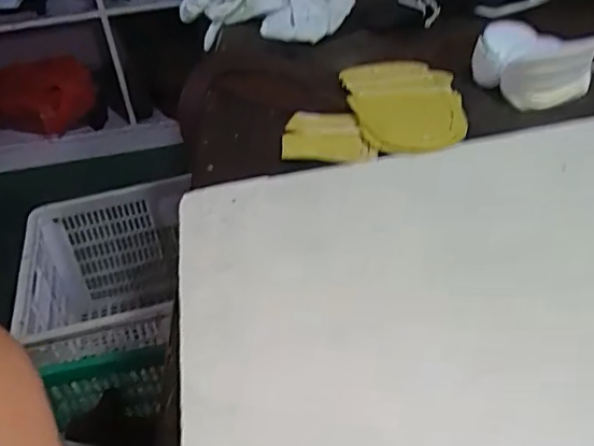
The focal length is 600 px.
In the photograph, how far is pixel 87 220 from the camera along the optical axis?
1.405 meters

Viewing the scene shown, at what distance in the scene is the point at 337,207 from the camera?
0.460 m

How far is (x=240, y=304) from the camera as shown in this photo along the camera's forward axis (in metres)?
0.388

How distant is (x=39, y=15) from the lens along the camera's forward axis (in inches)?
80.60

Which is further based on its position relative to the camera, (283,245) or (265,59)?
(265,59)

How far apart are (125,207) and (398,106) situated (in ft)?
3.152

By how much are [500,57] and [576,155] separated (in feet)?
0.438

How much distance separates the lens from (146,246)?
4.815ft

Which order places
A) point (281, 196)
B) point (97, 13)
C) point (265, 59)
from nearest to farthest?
point (281, 196)
point (265, 59)
point (97, 13)

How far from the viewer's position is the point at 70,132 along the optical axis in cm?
213.4

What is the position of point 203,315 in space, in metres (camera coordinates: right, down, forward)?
(-0.059, 0.059, 0.383)

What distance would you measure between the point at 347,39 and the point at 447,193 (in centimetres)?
35.9

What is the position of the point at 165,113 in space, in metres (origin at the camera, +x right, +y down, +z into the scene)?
(-0.475, -0.396, 2.172)

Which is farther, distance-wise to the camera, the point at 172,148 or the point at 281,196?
the point at 172,148

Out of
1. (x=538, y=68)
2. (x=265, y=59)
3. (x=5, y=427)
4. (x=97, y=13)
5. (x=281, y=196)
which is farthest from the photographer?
(x=97, y=13)

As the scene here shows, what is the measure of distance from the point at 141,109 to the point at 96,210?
0.881 meters

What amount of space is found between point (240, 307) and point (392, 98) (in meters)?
0.294

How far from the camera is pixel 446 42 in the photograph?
78.9cm

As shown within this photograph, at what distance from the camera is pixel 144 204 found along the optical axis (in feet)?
4.589

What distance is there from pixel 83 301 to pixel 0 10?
3.895ft

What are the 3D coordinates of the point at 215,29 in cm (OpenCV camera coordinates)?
(-11.8, -28.1, 87.3)

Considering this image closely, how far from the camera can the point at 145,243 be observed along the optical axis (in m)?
1.463

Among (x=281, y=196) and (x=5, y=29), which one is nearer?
(x=281, y=196)
